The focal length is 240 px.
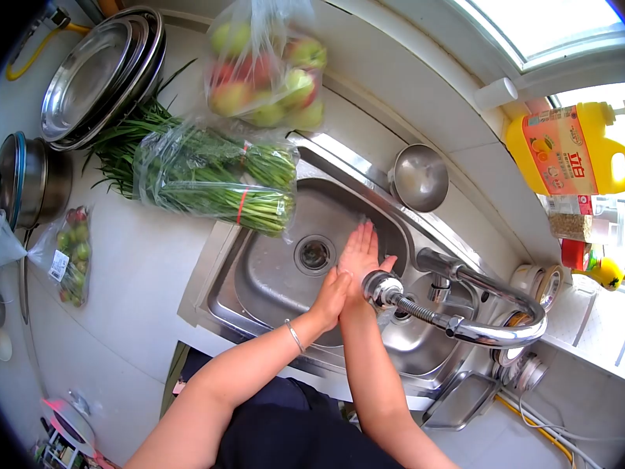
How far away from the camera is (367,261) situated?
433mm

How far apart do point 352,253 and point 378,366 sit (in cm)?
20.9

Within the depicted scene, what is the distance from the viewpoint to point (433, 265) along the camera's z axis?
17.50 inches

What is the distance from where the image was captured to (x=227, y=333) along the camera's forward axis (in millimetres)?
417

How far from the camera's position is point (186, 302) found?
401 millimetres

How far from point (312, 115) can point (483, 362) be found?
91.8cm

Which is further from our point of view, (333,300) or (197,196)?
(333,300)

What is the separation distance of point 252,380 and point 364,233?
0.335 m

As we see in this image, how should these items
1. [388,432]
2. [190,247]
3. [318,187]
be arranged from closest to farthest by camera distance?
[388,432]
[190,247]
[318,187]

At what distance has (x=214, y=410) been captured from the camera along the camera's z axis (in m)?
0.217

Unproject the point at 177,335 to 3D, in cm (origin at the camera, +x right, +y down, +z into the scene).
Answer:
(-28.0, 20.4, 40.4)

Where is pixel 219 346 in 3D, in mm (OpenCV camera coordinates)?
(-188, 220, 417)

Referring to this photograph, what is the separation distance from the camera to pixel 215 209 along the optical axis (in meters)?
0.338

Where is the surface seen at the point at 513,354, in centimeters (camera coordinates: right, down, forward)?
(60.9, 36.6, 46.8)

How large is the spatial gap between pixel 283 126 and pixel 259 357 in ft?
1.172

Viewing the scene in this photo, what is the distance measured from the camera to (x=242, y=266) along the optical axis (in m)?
0.550

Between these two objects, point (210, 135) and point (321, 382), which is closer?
point (210, 135)

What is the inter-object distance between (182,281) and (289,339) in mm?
232

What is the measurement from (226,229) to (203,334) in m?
0.216

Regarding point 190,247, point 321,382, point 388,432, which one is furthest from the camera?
point 321,382

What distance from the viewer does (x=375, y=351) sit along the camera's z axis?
1.118ft

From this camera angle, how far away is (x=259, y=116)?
0.328 metres
